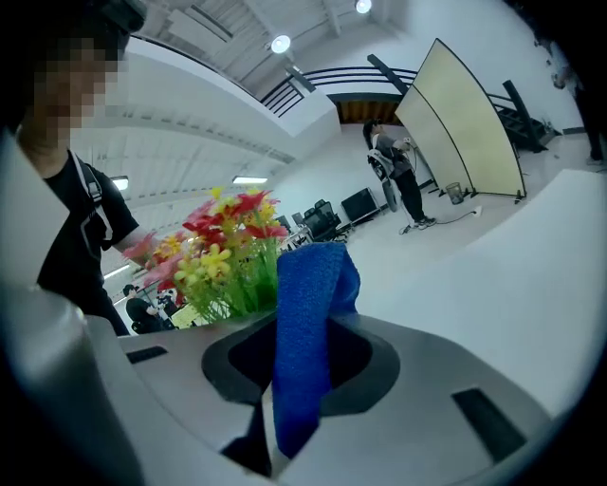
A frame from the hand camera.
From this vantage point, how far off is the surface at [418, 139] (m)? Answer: 1.8
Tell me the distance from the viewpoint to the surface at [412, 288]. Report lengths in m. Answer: 0.9
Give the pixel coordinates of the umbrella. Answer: Not in view.
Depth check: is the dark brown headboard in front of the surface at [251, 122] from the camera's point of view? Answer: No dark brown headboard visible.
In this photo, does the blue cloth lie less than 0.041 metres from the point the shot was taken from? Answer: No.
